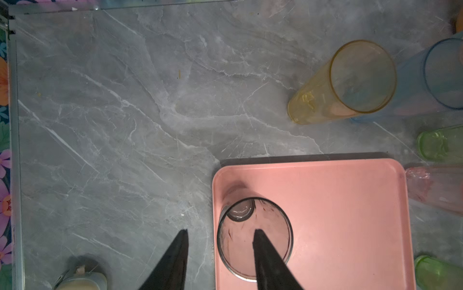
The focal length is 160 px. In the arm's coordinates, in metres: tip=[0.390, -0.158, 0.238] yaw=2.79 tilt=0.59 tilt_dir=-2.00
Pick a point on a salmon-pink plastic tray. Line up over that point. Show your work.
Salmon-pink plastic tray: at (343, 200)
Where the gripper would land: (219, 187)
Gap right in the image ≈ 0.246 m
Gap up in the image ≈ -0.026 m
Image right, in the arm's axes = (cos(yaw), sin(yaw)) = (cos(2.79), sin(2.79)) = (-0.939, 0.344)
Image up, in the arm's axes = (-sin(yaw), cos(yaw)) = (-0.344, -0.939)
Move = gap right * image right + gap up * image up = 0.246 * (-0.939, 0.344) + (-0.026) * (-0.344, -0.939) = (-0.222, 0.109) m
Goal = tip + move = (0.390, -0.158) + (-0.222, 0.109) = (0.168, -0.049) m
Distance to move = sqrt((-0.222)^2 + 0.109^2) = 0.247 m
Lined up already (within 0.02 m)? 0.247 >= 0.02, so no
